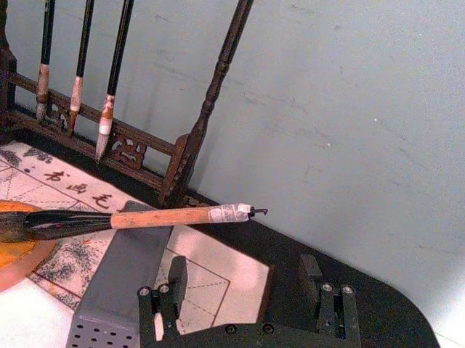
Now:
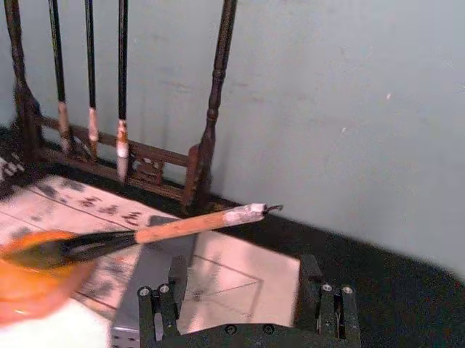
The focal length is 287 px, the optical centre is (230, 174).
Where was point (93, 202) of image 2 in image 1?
[60, 177]
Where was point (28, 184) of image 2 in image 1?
out of view
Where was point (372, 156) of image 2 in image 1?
[350, 174]
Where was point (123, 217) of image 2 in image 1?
[92, 198]
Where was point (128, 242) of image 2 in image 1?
[100, 225]
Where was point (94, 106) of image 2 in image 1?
[81, 75]
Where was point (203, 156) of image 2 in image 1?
[190, 148]
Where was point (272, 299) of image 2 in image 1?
[238, 301]
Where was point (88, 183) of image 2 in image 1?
[57, 156]
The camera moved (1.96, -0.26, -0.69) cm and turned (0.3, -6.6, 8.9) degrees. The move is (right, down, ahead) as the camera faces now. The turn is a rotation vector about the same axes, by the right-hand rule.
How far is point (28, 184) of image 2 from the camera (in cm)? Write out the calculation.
In image 1: out of view, so can't triangulate
Depth by eye ≈ 40.5 cm
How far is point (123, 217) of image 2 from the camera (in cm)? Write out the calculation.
In image 1: (92, 198)
Lens distortion: small
Without the rotation = (92, 198) rotated by (-0.3, 6.6, -8.9) degrees = (136, 216)
Parallax in x = 136 - 123 = 13 px
Pixels from centre = 136 - 230 = -94 px
Depth = (focal length · move right - pixels from centre · move ahead) / parallax = (287 · 1.96 - (-94) · (-0.69)) / 13 = (562.52 - 64.86) / 13 = 497.66 / 13 = 38.3 cm
